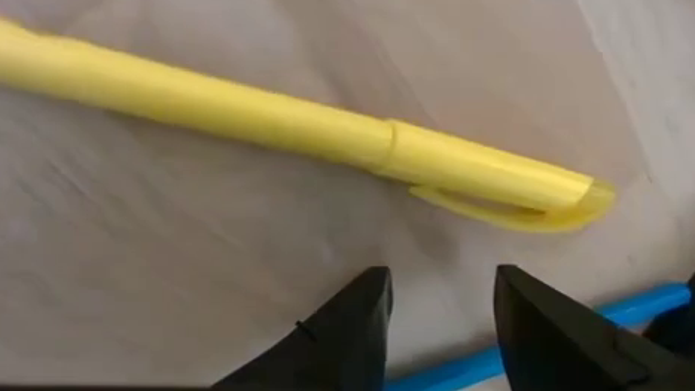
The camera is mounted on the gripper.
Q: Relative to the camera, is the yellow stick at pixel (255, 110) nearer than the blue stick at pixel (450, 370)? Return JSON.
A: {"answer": true}
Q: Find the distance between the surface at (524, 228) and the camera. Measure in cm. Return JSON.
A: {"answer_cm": 11.1}
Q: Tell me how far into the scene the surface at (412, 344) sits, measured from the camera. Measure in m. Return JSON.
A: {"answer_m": 0.115}
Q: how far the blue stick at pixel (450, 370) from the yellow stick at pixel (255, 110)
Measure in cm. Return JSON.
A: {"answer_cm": 7.9}
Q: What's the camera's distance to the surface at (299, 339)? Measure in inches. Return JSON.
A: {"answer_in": 2.8}
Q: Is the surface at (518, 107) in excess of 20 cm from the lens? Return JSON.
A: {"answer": false}
